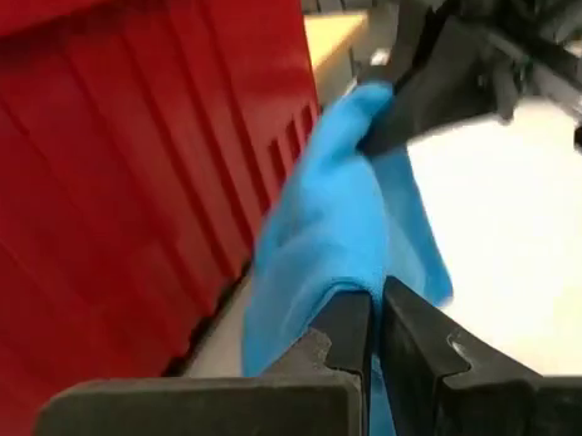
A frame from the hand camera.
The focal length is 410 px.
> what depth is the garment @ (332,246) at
10.3 cm.
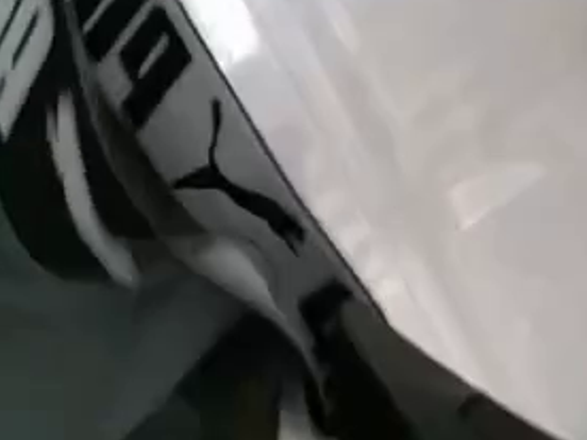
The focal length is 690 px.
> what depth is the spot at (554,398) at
21.9 cm.
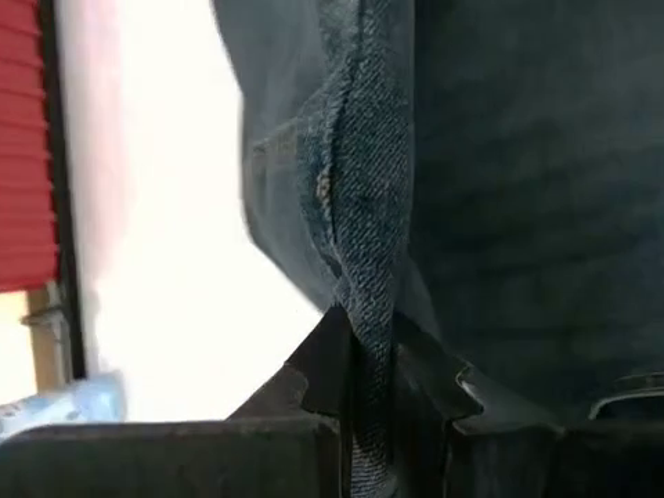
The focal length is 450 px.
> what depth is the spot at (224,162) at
34.8 cm.
